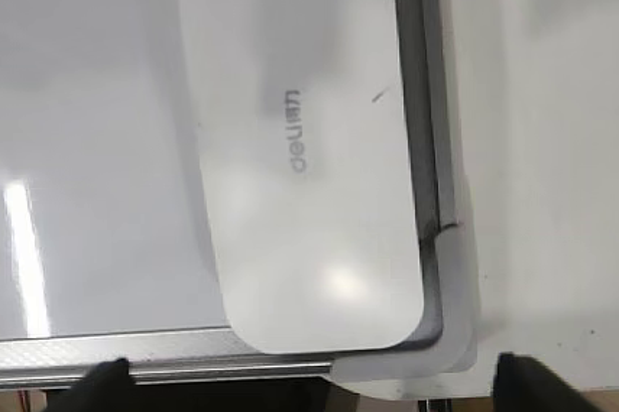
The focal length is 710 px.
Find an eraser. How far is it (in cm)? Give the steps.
Position in the image: (308, 151)
Edges: (197, 149), (406, 130)
Apparent span = √((406 - 197)² + (149 - 130)²) = 210 px
Actual span ≈ 6.0 cm
Distance from the camera = focal length × actual span / apparent span = 710 × 6.0 / 210 = 20.3 cm
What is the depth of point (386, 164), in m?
0.194
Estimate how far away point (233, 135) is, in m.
0.200
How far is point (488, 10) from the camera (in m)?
0.221
